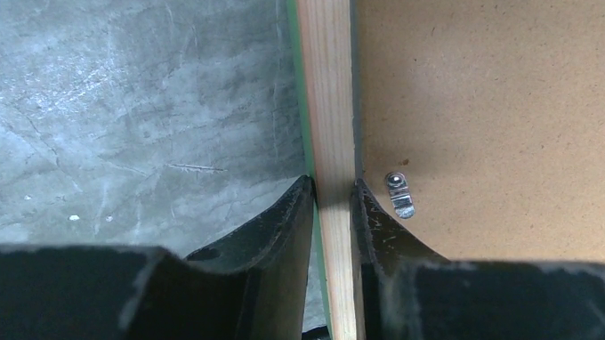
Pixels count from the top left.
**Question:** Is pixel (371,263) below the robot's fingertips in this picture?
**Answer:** Yes.

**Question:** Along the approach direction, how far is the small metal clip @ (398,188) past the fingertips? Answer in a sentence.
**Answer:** Along the tool axis, the small metal clip @ (398,188) sits beyond the tool tip by 1.5 centimeters.

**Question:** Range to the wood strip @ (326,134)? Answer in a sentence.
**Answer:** The camera sees the wood strip @ (326,134) at a depth of 13.2 centimeters.

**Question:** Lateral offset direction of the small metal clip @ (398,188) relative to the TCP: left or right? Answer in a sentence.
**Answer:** To center on the small metal clip @ (398,188), the arm must translate right.

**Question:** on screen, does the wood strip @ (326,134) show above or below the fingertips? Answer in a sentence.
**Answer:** In the image, the wood strip @ (326,134) is above the fingertips.

